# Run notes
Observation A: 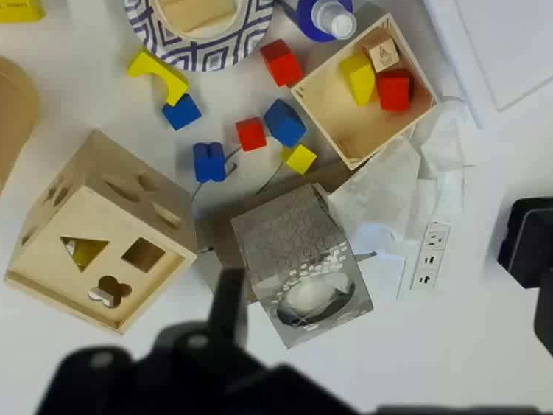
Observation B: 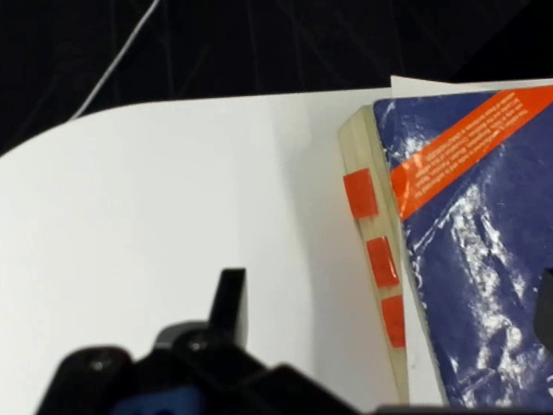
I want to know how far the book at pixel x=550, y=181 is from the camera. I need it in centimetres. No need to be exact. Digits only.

30

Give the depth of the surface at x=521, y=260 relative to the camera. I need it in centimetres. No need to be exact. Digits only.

28

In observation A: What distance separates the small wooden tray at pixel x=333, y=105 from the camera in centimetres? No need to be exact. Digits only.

67

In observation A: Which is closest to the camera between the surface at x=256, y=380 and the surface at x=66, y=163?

surface at x=256, y=380

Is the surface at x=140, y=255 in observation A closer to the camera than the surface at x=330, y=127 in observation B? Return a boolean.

False

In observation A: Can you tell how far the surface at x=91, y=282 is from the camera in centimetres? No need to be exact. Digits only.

61

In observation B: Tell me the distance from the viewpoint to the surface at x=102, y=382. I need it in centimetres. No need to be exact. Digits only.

10

